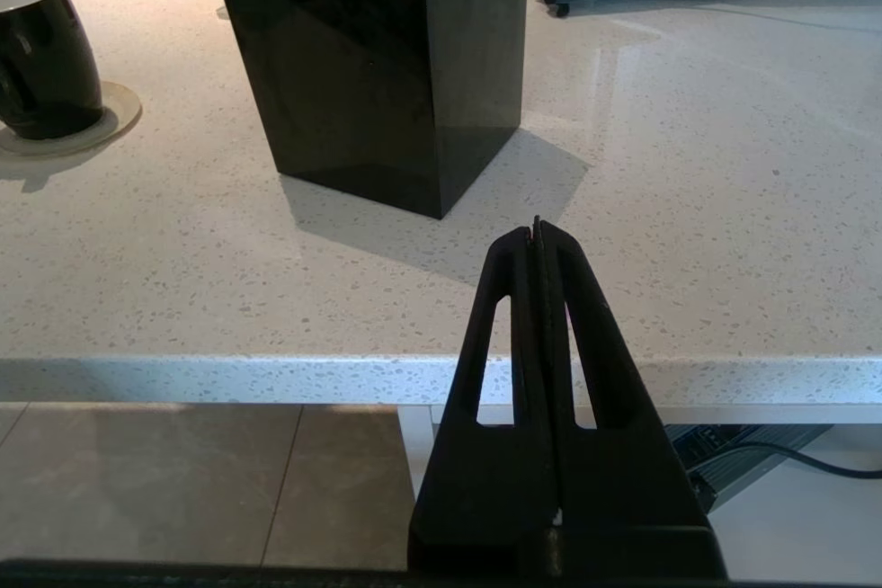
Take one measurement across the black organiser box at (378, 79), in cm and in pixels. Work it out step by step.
Actual size ≈ 17.0 cm
Endpoints: (249, 79), (521, 79)
Size in pixels = 521 - 249 = 272 px
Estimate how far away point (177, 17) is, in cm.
59.9
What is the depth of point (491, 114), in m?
0.37
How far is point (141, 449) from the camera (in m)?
1.21
